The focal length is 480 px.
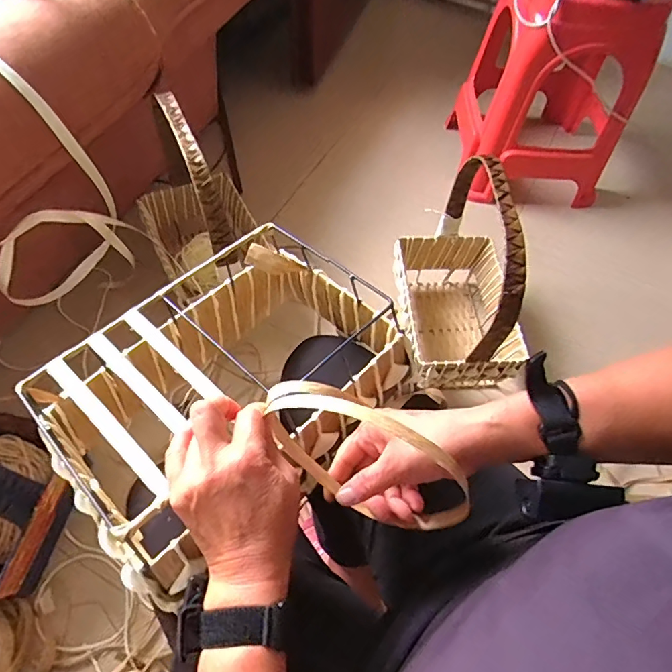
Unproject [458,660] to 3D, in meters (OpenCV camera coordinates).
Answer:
(0.066, 0.174, 0.255)

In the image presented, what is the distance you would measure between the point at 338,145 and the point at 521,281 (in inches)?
49.38

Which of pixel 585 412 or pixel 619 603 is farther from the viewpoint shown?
pixel 585 412

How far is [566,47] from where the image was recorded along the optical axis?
4.173 feet

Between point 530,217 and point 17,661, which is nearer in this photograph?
point 17,661

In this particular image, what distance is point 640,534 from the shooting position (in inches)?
10.70

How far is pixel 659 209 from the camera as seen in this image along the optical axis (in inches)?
58.68

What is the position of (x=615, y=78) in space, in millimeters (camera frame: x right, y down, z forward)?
(717, -662, 1218)

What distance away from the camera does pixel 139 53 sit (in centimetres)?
96.6

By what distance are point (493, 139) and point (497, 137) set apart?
1.8cm

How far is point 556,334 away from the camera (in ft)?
4.229

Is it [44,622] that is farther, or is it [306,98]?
[306,98]

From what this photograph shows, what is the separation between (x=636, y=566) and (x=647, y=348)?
4.076 feet

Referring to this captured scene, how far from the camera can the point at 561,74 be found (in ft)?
4.609

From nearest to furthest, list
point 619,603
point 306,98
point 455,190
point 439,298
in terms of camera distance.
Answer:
1. point 619,603
2. point 455,190
3. point 439,298
4. point 306,98

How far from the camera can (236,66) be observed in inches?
66.01

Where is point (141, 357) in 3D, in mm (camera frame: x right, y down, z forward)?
(-443, 48, 1088)

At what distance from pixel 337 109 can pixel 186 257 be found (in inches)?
39.26

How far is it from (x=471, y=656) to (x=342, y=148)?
1786 millimetres

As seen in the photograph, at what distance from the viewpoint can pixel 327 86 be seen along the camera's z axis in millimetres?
1696

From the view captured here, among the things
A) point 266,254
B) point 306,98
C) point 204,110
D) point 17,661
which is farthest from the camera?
point 306,98

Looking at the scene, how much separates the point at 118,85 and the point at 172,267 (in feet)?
1.209

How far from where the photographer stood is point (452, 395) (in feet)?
3.628
